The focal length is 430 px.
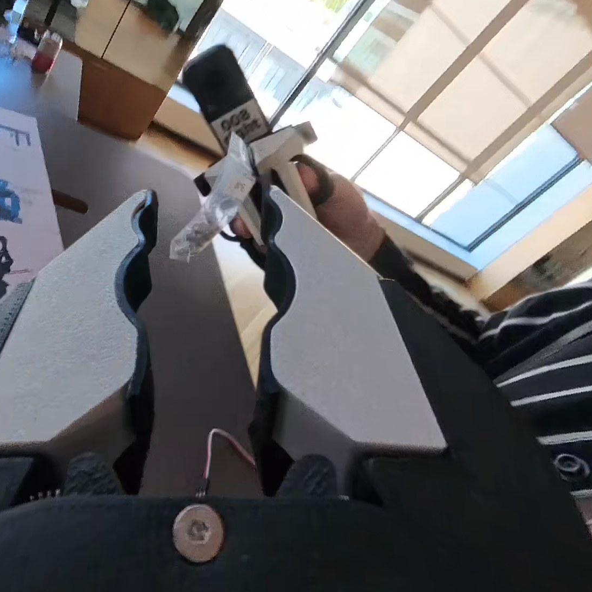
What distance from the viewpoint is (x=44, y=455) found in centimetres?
6.1

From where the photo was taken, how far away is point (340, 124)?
4.129 meters

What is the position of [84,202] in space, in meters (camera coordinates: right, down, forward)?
(-0.204, -0.090, 0.375)

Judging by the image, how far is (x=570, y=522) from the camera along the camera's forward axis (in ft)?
0.221

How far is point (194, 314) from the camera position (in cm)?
38.4

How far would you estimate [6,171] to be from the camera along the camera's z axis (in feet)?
1.062

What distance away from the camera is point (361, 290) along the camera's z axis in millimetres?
96

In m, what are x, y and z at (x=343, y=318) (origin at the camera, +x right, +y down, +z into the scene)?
(0.008, 0.003, 0.089)

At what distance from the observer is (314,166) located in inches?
10.59

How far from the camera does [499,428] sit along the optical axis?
0.076 m

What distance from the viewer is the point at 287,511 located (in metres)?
0.057

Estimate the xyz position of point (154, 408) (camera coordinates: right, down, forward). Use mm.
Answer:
(-98, 73, 293)
